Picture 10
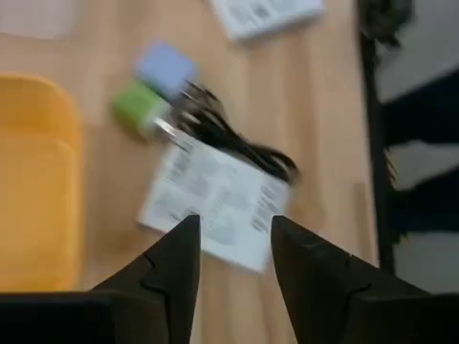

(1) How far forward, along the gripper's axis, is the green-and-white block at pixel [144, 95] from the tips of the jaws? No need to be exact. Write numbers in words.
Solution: sixteen centimetres
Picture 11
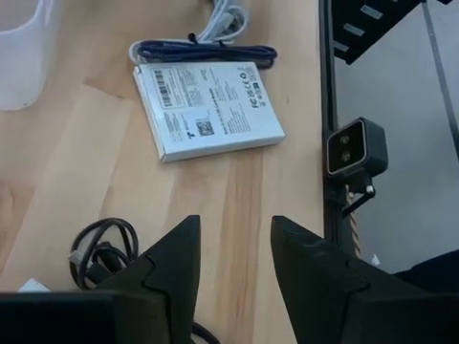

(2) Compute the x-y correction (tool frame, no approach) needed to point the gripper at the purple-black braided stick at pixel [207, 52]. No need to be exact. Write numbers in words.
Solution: left: one centimetre / up: six centimetres
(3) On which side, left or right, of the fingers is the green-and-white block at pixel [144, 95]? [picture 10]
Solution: left
